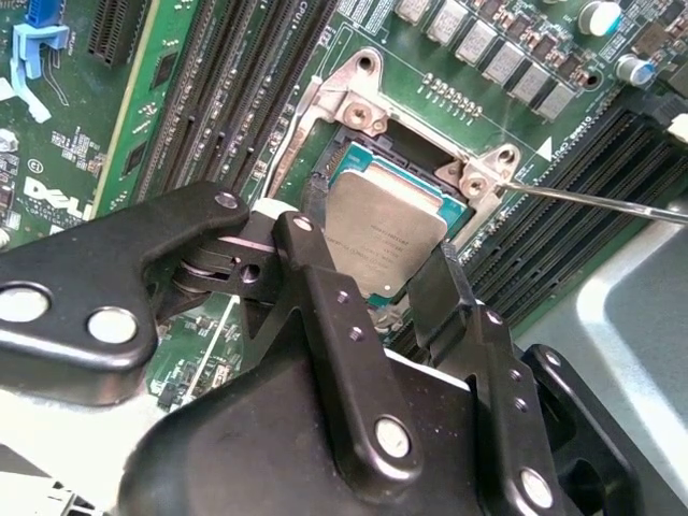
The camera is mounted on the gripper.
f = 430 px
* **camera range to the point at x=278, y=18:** 12 cm.
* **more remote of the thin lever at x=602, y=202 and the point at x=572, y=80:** The point at x=572, y=80.
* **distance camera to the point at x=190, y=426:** 5 cm.
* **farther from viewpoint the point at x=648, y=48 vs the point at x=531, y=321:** The point at x=531, y=321.
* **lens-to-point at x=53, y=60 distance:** 13 cm.
